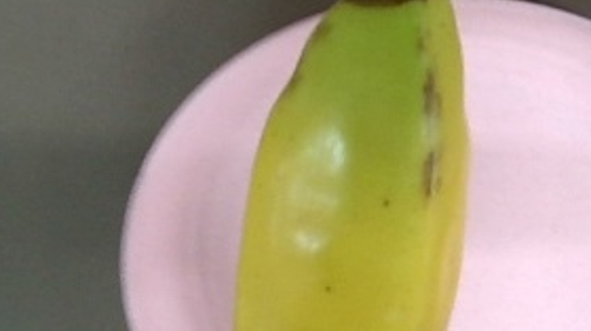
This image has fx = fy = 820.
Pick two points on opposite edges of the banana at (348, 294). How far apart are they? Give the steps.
Actual span ≈ 3.8 cm
Endpoints: (237, 283), (453, 305)
Span in the image = √((453 - 237)² + (305 - 283)²) = 217 px
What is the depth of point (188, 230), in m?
0.250
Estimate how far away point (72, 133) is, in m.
0.258
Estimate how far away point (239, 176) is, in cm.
24.6
